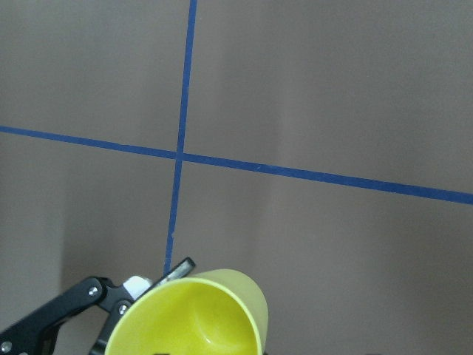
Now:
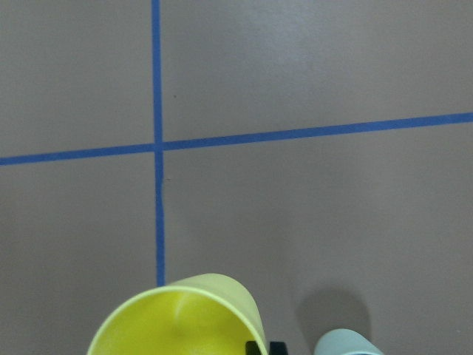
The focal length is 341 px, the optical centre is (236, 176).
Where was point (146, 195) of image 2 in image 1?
out of view
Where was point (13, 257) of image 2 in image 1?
[337, 285]
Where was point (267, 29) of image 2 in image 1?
out of view
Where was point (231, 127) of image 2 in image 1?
out of view
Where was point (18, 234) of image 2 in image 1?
[348, 264]
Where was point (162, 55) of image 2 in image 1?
out of view
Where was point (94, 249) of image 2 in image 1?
[444, 310]
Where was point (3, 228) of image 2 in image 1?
[330, 252]
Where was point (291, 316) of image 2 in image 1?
out of view
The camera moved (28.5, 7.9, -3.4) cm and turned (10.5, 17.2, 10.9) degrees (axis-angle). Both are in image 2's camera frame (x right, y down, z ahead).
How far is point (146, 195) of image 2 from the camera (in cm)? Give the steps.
Same point in image 1: out of view, so can't triangulate
Depth ≈ 38.3 cm
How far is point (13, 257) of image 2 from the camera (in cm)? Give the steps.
Same point in image 1: (337, 285)
Lens distortion: small
Without the rotation = (337, 285) rotated by (-10.5, -17.2, -10.9) degrees = (260, 339)
Disparity in x = 260 - 13 = 247 px
Pixels from centre = 260 - 236 = 24 px
Depth = (focal length × move right - pixels from centre × move ahead) / disparity = (341 × 28.5 - 24 × (-3.4)) / 247 = (9718.5 - (-81.6)) / 247 = 9800.1 / 247 = 39.7 cm
